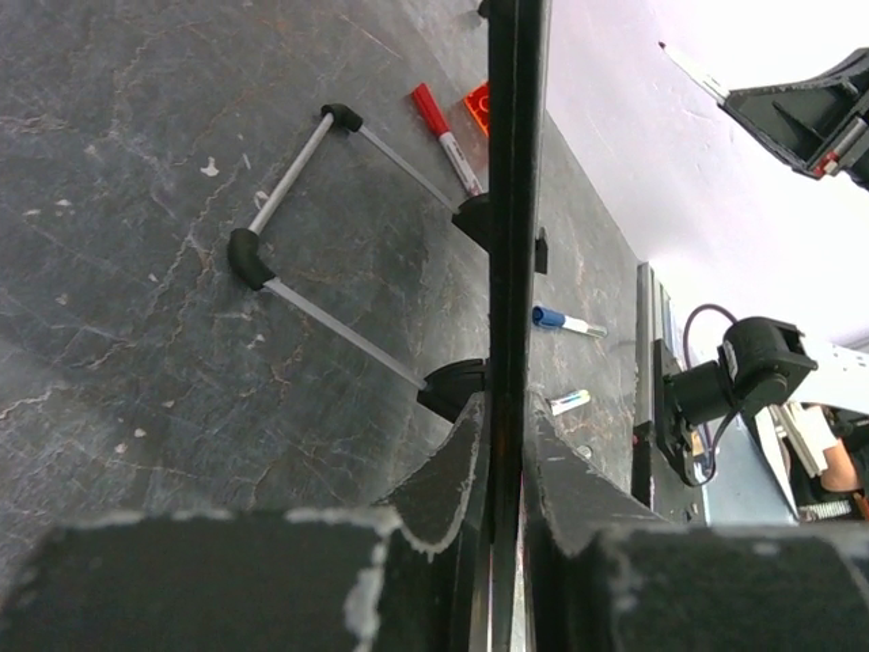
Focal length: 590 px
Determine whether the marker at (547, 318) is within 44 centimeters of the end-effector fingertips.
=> Yes
